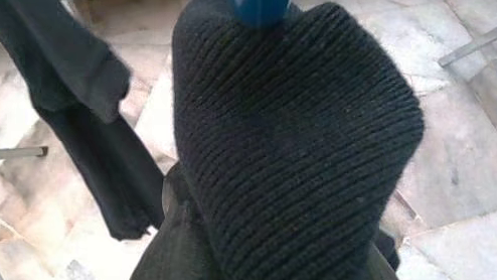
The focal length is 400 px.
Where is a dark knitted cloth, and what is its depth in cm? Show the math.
Position in the image: (300, 126)
Opposite edges: (194, 196), (392, 190)
Span in pixels = √((392 − 194)² + (196 − 190)²) = 198 px
True span ≈ 3.0 cm
Distance from the camera = focal length × true span ÷ span in pixels = 400 × 3.0 ÷ 198 = 6.1 cm
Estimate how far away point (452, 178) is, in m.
0.816
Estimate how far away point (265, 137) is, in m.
0.061
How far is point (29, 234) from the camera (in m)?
0.893
